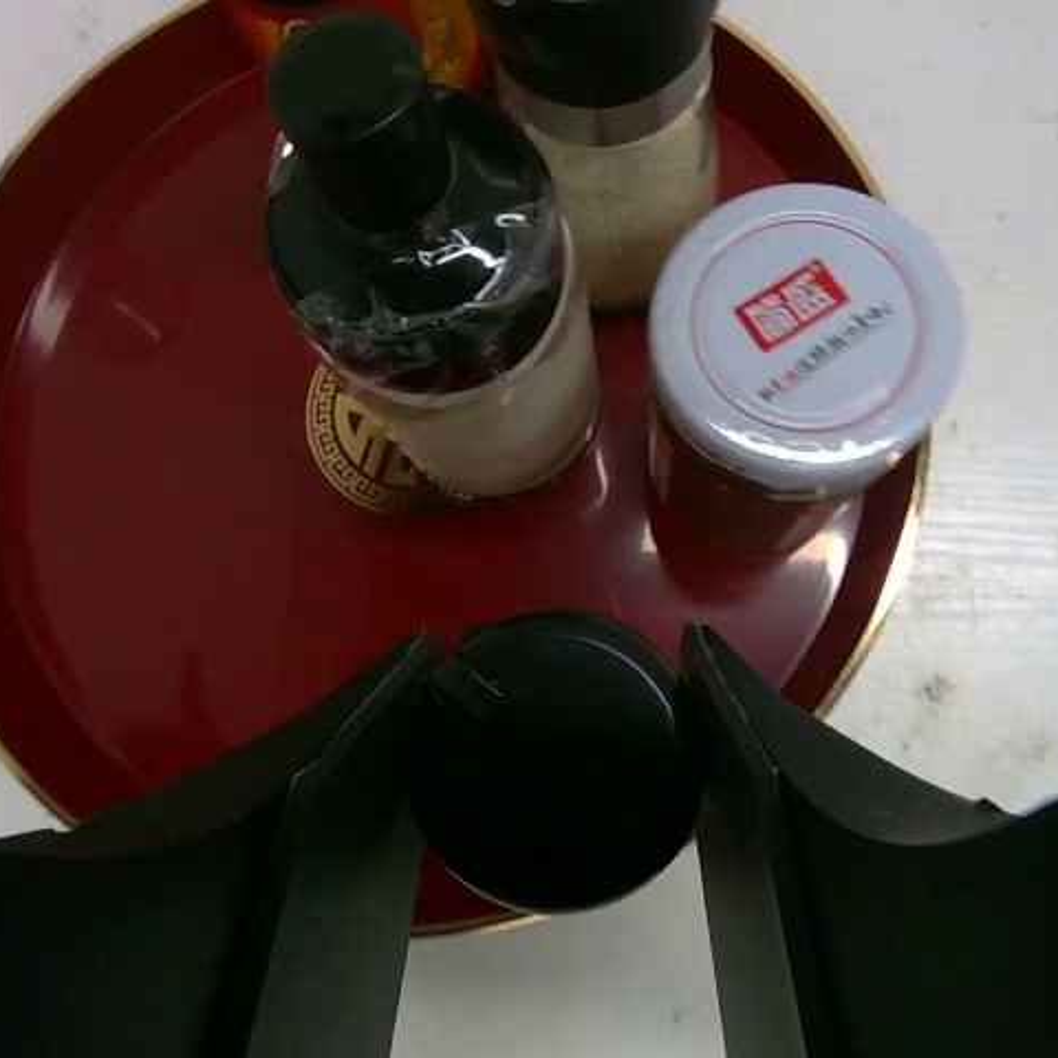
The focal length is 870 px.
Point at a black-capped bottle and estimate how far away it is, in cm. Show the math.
Position in the image: (549, 772)
Opposite edges: (519, 615), (582, 908)
Size in pixels = sqrt((582 - 519)^2 + (908 - 615)^2) = 300 px
Physical size ≈ 4.0 cm
Distance from the camera = focal length * physical size / size in pixels = 870 * 4.0 / 300 = 11.6 cm
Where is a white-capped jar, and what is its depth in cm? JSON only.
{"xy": [807, 331], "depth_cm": 16.8}
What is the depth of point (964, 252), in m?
0.27
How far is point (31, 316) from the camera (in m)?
0.28
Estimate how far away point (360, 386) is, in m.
0.18
